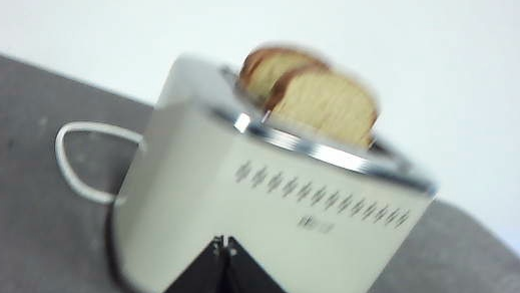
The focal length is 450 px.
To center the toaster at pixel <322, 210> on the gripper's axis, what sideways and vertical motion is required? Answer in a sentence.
The sideways and vertical offset from the gripper's axis to the toaster at pixel <322, 210> is 7.7cm to the right and 8.9cm down.
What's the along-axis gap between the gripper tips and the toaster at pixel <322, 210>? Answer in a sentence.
Measured along the approach axis, the fingertips are short of the toaster at pixel <322, 210> by 20.4cm.
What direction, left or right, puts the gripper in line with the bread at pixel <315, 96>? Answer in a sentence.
To grasp the bread at pixel <315, 96>, the jaws have to slide right.
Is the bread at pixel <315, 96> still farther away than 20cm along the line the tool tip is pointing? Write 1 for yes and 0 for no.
1
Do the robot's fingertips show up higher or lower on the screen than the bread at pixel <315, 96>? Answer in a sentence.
The robot's fingertips are lower in the 2D image.
